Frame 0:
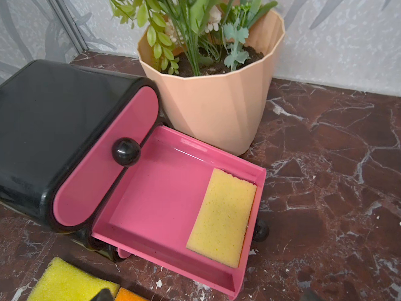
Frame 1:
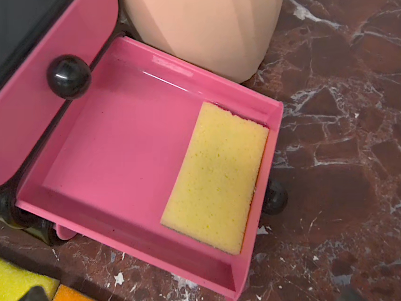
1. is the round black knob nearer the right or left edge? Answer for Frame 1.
left
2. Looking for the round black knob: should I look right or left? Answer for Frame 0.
left
